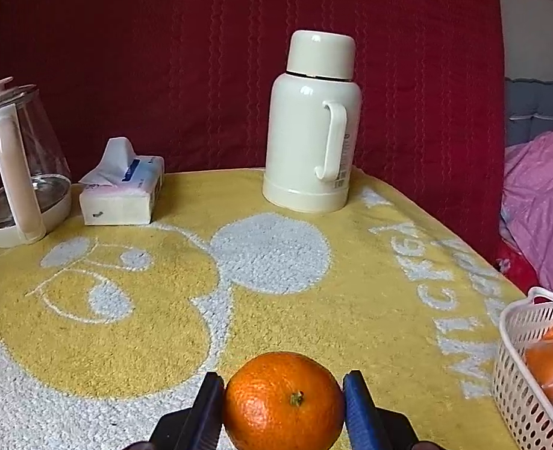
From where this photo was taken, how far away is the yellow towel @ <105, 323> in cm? Estimated at 29.4 centimeters.
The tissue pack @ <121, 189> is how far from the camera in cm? Estimated at 43.1 centimeters.
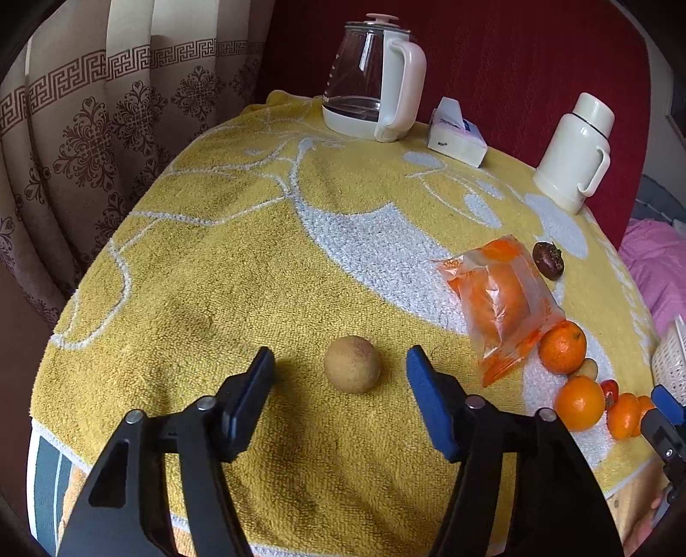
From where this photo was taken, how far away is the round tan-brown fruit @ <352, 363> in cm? Estimated at 11.2 centimeters.
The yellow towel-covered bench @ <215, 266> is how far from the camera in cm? Estimated at 16.0 centimeters.
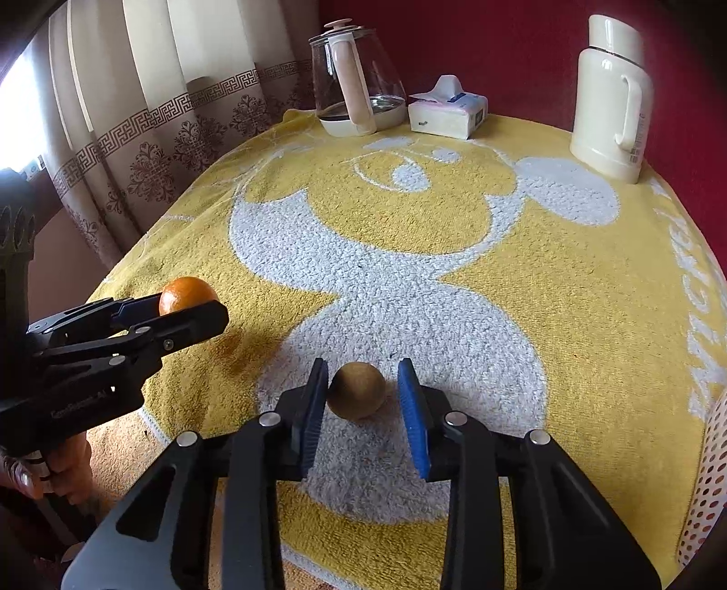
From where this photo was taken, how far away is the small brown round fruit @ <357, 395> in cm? Estimated at 11.6 centimeters.
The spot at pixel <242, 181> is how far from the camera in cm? Estimated at 33.8 centimeters.
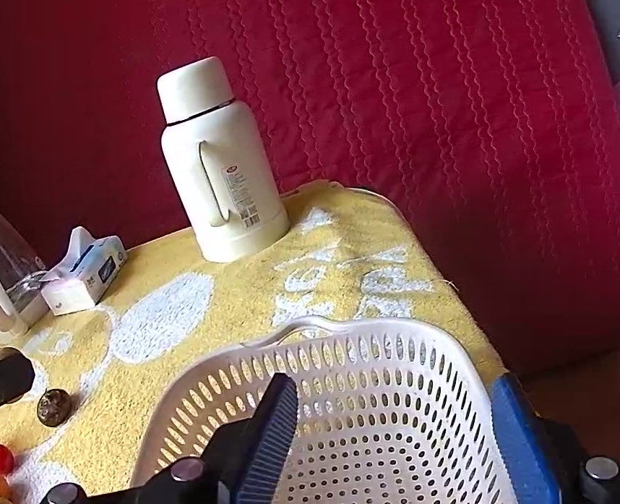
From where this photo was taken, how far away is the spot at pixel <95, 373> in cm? Estimated at 42.5 centimeters.
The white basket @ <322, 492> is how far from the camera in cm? Estimated at 22.9 centimeters.
